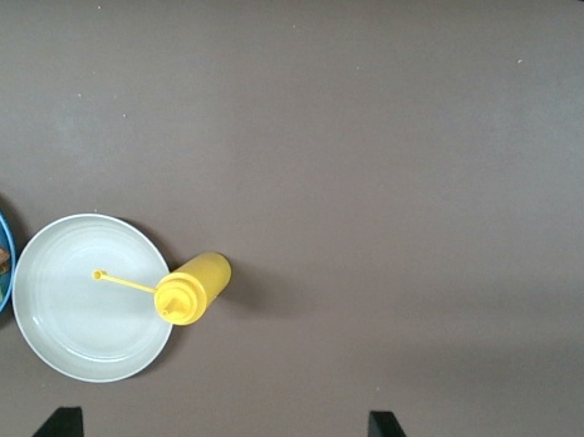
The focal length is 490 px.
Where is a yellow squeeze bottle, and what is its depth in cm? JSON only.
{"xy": [187, 289], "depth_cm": 41.8}
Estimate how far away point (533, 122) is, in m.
0.502
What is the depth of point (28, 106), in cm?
56.5
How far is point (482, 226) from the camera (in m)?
0.521
